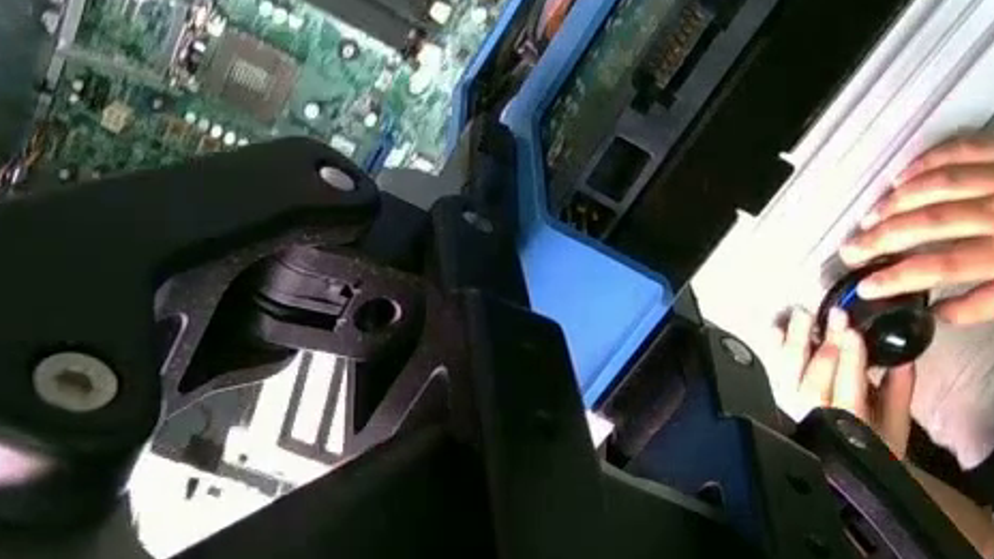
1. Ignore everything else; how wide is the chip located at (247, 73) (centimeters)? Number only.
4.3
